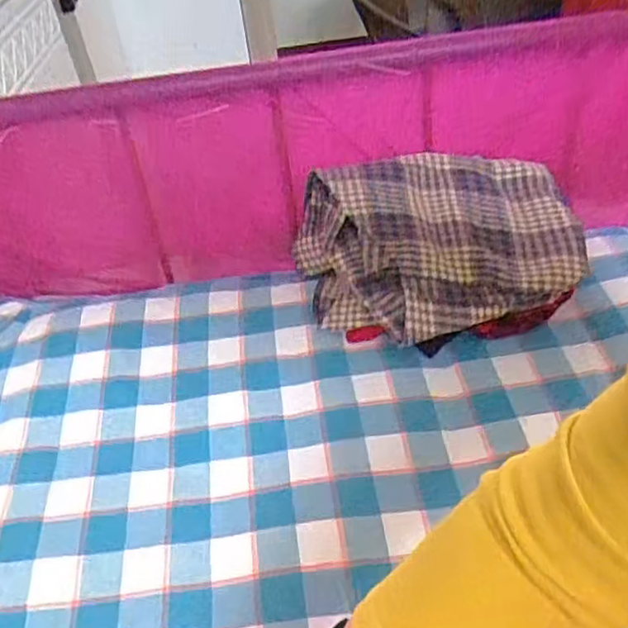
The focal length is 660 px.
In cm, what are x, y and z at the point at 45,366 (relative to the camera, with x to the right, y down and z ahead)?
(-33.5, 6.5, 82.0)

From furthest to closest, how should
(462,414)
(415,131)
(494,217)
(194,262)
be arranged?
1. (194,262)
2. (415,131)
3. (494,217)
4. (462,414)

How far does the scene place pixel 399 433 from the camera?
729 mm

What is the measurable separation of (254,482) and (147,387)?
0.193 m

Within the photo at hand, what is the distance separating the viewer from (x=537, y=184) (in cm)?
86.7

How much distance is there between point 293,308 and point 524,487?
0.549m

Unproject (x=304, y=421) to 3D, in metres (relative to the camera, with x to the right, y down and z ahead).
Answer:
(-0.011, 0.122, 0.744)

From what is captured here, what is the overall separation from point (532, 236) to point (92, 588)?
0.624m

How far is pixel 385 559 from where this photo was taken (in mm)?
625

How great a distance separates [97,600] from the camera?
0.615 m

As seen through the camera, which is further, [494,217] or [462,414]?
[494,217]

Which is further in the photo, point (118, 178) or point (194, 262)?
point (194, 262)

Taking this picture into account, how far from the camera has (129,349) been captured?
83.2 centimetres

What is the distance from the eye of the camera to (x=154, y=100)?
2.637 ft

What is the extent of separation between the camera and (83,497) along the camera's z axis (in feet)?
2.273

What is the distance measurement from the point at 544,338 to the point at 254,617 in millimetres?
465

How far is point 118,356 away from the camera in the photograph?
82.5cm

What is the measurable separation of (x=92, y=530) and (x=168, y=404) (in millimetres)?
162

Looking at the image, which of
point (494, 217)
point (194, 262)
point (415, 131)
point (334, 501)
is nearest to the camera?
point (334, 501)

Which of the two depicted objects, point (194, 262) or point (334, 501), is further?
point (194, 262)

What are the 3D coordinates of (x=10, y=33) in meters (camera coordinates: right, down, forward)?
(-0.406, -0.375, 0.879)

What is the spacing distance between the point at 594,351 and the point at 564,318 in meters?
0.063

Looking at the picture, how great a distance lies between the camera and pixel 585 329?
809mm
